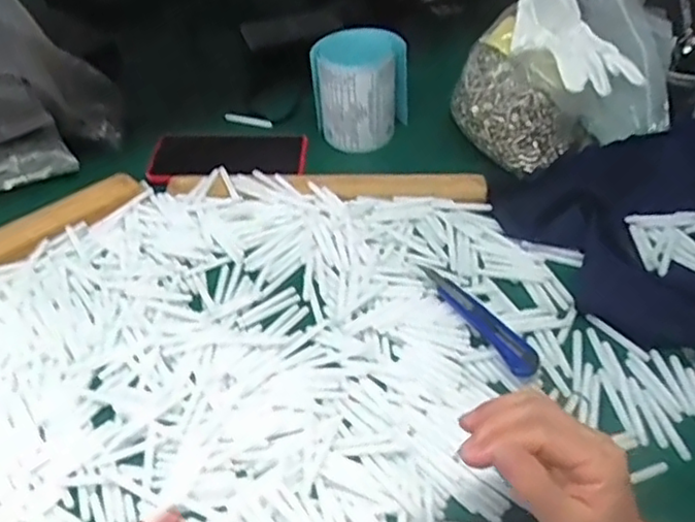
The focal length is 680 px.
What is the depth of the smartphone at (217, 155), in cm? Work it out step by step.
Edges: (150, 160), (306, 160)
Actual size across the view ≈ 16.5 cm
Size in the image = 306 - 150 = 156 px
Distance = focal length × actual size / size in the image = 680 × 16.5 / 156 = 71.9 cm
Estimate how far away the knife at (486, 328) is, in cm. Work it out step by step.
Edges: (426, 267), (530, 377)
Actual size across the view ≈ 12.3 cm
Size in the image = √((530 - 426)² + (377 - 267)²) = 151 px
Distance = focal length × actual size / size in the image = 680 × 12.3 / 151 = 55.4 cm
